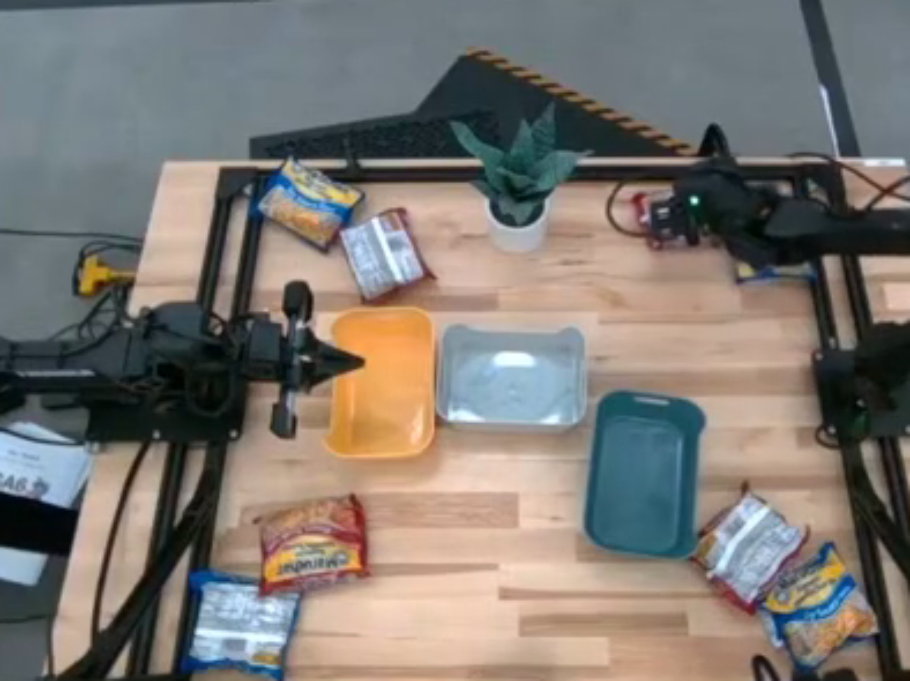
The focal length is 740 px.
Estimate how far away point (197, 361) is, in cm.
81.9
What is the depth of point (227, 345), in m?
0.86
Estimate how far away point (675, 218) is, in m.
1.01
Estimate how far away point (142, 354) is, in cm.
84.9
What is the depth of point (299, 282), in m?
0.89
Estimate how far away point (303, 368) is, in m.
0.86
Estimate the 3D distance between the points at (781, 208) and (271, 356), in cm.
60.9
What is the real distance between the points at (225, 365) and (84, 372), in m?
0.17
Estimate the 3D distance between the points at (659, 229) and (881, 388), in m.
0.34
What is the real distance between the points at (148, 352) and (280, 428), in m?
0.18
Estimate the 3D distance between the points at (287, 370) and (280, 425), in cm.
6.7
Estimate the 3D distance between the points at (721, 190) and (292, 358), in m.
0.55
